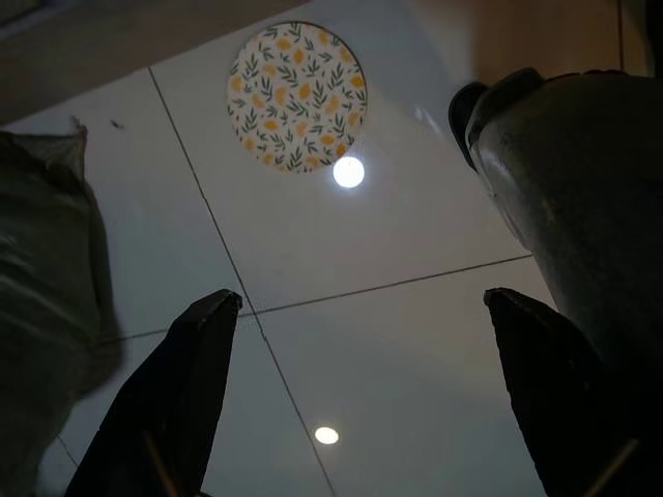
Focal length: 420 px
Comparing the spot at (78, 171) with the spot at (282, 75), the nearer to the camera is the spot at (282, 75).
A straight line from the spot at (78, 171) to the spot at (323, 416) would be 61.0 cm long.
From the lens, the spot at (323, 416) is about 81.1 cm away.
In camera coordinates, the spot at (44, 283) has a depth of 61.1 cm.
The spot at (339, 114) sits 58.7 cm from the camera.
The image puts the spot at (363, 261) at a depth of 67.1 cm.
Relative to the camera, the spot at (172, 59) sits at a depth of 58.4 cm.
